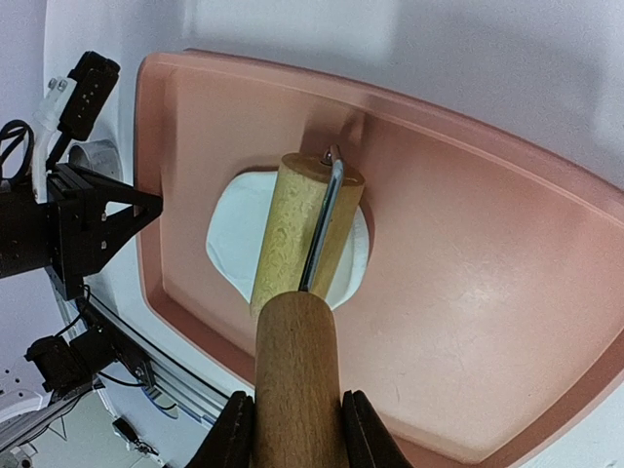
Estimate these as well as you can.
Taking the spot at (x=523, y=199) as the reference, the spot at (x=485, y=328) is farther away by 2.9 cm.
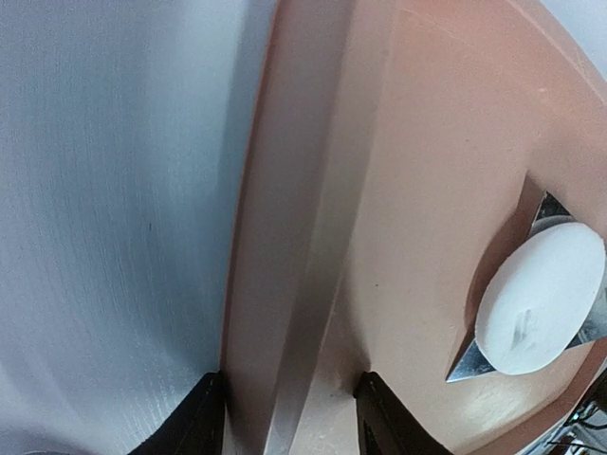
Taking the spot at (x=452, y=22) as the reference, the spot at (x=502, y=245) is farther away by 3.2 cm.
